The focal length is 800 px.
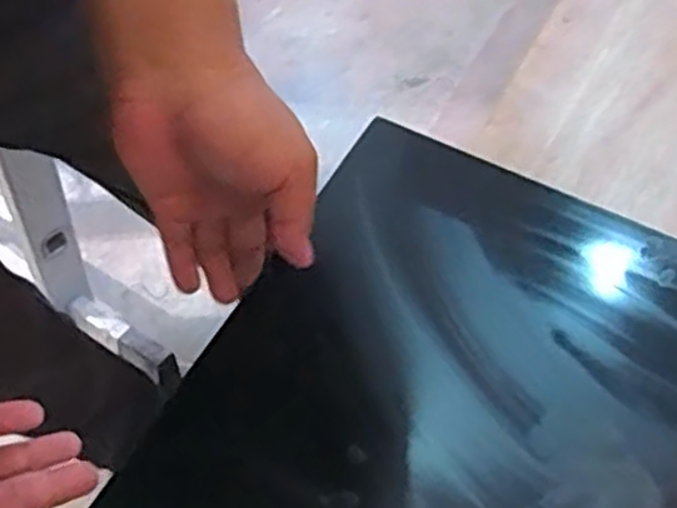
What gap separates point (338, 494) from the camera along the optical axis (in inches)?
17.24

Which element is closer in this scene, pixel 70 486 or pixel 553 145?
pixel 70 486

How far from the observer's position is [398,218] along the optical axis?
1.705 feet

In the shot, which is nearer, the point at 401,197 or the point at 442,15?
the point at 401,197

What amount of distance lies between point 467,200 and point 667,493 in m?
0.215

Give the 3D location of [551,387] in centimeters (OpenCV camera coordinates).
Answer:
(12.2, 7.6, 45.0)

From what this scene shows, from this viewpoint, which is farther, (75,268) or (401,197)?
(75,268)

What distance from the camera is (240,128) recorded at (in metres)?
0.374

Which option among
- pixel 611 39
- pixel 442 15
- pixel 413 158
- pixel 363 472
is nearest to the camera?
pixel 363 472

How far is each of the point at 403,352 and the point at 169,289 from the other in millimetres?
743

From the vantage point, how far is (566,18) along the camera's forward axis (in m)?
0.619

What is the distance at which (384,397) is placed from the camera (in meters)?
0.460

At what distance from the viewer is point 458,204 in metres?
0.521

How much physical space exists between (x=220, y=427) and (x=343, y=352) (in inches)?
3.21

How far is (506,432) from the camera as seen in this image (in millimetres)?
442

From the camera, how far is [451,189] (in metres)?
0.529

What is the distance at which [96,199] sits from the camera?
4.057 feet

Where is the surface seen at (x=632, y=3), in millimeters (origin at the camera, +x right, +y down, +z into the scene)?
(240, -205, 634)

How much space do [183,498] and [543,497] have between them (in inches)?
7.66

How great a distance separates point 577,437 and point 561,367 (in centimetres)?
4.2

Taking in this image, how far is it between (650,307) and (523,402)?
101 mm

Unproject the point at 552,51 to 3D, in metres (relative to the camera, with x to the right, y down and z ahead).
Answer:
(0.166, -0.157, 0.606)

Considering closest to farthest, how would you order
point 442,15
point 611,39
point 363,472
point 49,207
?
1. point 363,472
2. point 611,39
3. point 49,207
4. point 442,15
